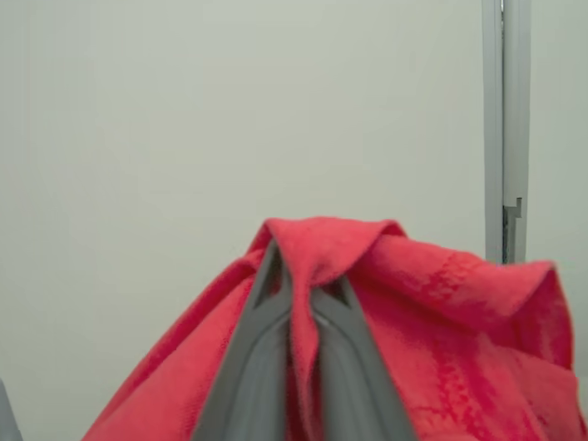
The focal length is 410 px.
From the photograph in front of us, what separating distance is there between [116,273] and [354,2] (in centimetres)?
60.9

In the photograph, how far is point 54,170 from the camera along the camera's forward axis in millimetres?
703

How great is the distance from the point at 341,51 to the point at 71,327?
69.1 centimetres

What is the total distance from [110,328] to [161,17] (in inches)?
21.72

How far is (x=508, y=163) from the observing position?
0.660 meters

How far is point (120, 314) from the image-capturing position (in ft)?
2.489

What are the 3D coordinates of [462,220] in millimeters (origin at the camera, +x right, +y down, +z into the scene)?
(290, 1, 686)

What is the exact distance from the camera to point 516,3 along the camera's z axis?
0.601 m

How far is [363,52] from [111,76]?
1.333 feet

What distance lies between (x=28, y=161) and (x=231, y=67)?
38.4cm

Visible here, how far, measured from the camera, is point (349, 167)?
67.7 cm

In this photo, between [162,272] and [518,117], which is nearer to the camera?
[518,117]

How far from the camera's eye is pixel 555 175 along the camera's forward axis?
0.654 meters

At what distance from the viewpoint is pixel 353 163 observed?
0.675m

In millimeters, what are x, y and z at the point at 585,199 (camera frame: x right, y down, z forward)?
(493, -36, 657)

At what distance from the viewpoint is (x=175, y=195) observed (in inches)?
27.68

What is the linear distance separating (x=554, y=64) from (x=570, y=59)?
0.087ft

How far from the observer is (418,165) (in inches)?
26.37

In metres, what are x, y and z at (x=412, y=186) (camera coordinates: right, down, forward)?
(0.202, -0.057, 0.679)

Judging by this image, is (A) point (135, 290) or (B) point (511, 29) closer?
(B) point (511, 29)
